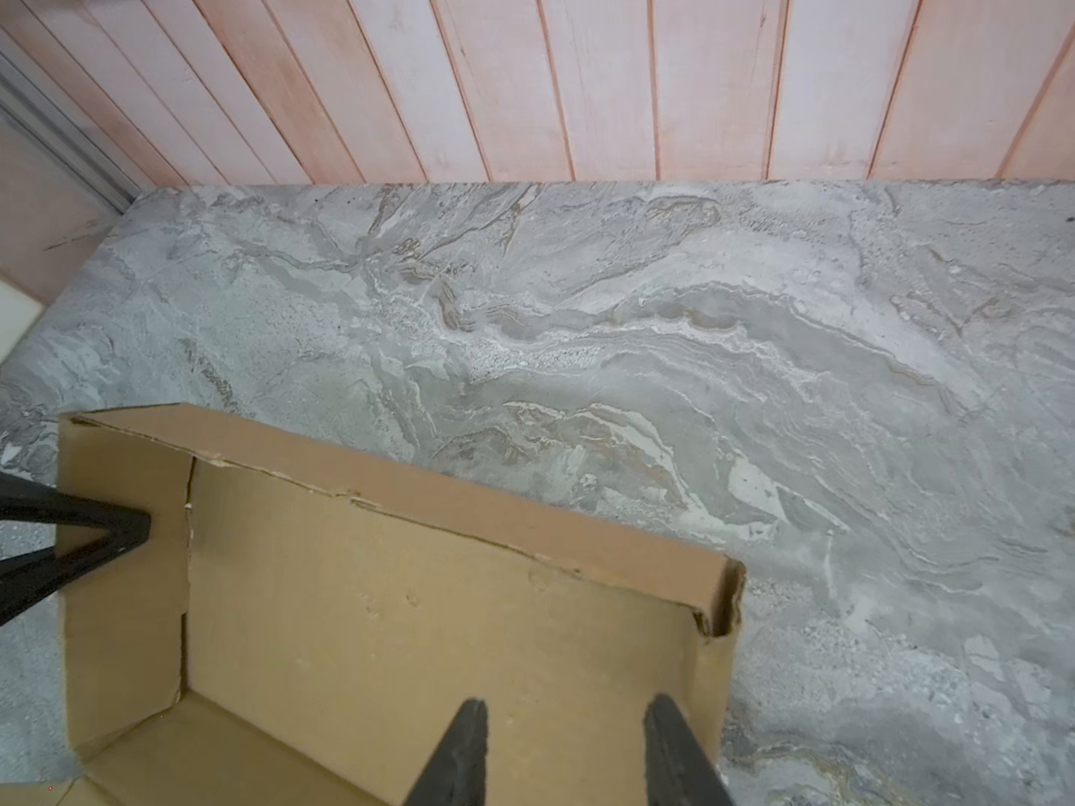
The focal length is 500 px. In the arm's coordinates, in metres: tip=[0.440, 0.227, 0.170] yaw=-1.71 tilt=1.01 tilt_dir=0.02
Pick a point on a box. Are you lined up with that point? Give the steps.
Box: pixel (342, 589)
Going straight down, the gripper lands at: (631, 733)
Offset right in the picture ≈ -0.129 m
Offset up in the picture ≈ 0.058 m
Picture right, in the arm's axes = (cos(yaw), sin(yaw)) = (cos(-1.71), sin(-1.71)) = (-0.139, -0.990)
Picture up, in the arm's axes = (-sin(yaw), cos(yaw)) = (0.990, -0.139)
Move = offset right · picture right + offset up · picture up = -0.129 · (-0.139, -0.990) + 0.058 · (0.990, -0.139) = (0.075, 0.120) m
Target = tip + move = (0.440, 0.227) + (0.075, 0.120) = (0.515, 0.347) m
Distance to move = √(0.075² + 0.120²) = 0.142 m
Lined up (within 0.02 m)? 0.142 ≥ 0.02, so no
